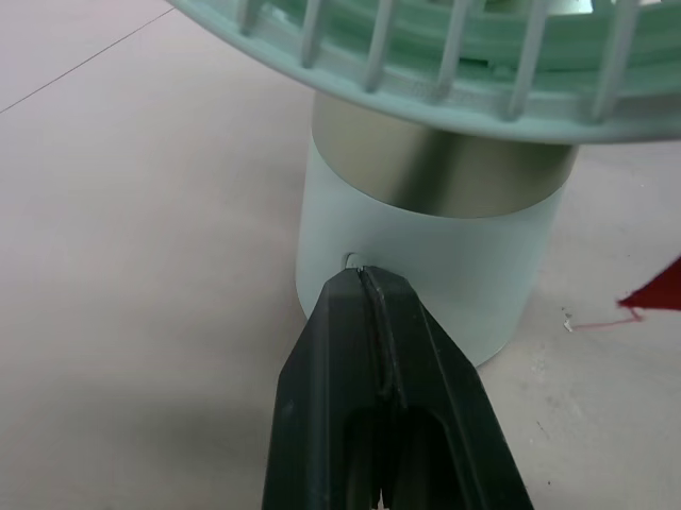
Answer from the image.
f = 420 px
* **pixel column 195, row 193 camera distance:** 17.3 cm
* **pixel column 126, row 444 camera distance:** 10.6 cm
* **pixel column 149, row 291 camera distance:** 13.9 cm
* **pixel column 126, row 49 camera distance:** 26.6 cm
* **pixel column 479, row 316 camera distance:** 10.9 cm
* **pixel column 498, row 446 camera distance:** 5.7 cm
